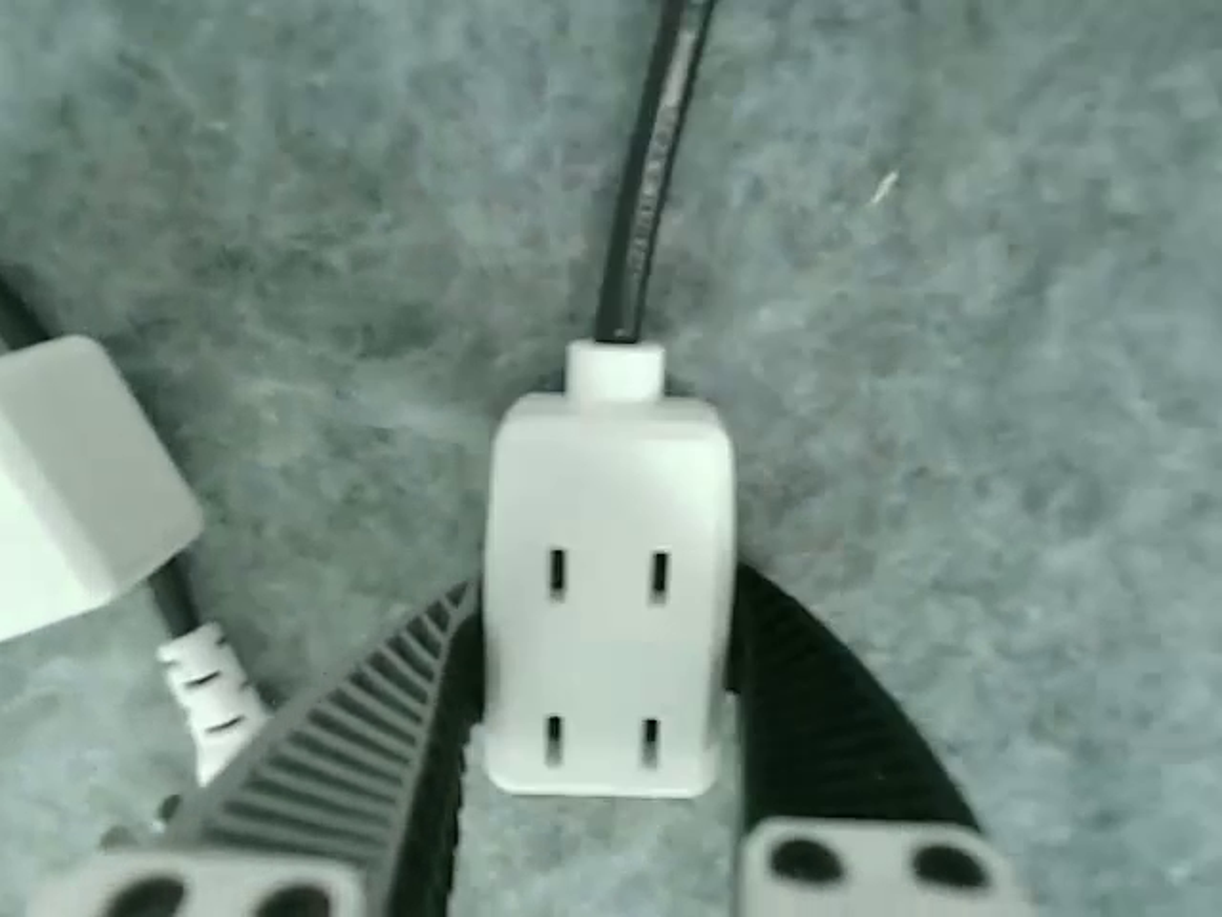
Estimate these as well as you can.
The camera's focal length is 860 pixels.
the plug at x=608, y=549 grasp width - 29 mm
